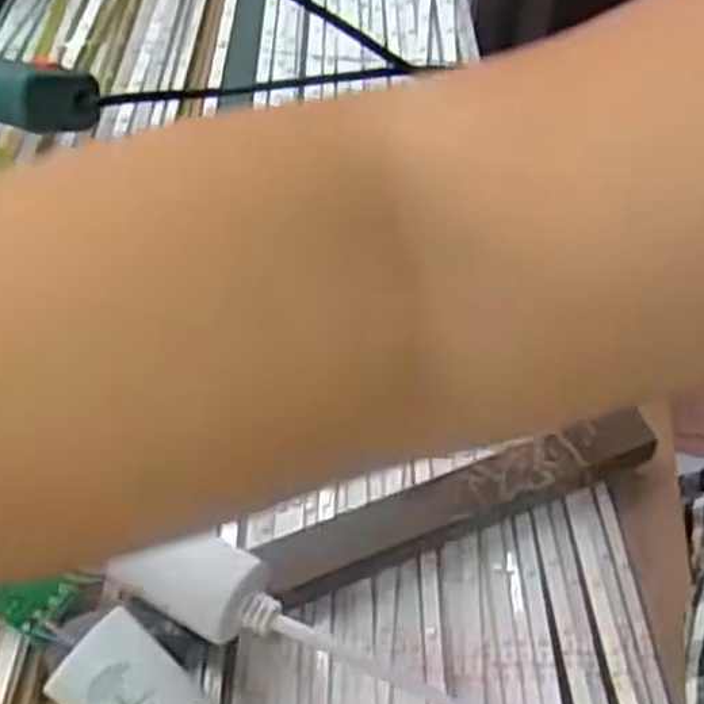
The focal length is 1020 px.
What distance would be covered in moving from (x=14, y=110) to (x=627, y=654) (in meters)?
0.31

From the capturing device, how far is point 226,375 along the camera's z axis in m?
0.22

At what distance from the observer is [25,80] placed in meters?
0.41

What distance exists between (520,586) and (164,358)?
18.4 centimetres

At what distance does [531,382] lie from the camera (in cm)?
23.0

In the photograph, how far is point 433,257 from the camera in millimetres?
219

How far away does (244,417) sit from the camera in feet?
0.73

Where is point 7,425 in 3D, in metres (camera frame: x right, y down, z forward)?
(-0.068, 0.015, 0.210)

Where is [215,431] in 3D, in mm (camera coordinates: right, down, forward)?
(-29, 17, 223)

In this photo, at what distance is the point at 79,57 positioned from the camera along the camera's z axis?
19.21 inches

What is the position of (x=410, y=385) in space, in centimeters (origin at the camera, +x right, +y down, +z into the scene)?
(1.4, 0.7, 22.8)

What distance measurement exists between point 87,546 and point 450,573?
16.4cm

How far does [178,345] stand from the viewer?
0.709ft

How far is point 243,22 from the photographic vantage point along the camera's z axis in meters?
0.49

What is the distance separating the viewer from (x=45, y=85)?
1.355ft

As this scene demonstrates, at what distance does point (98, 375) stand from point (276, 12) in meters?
0.36
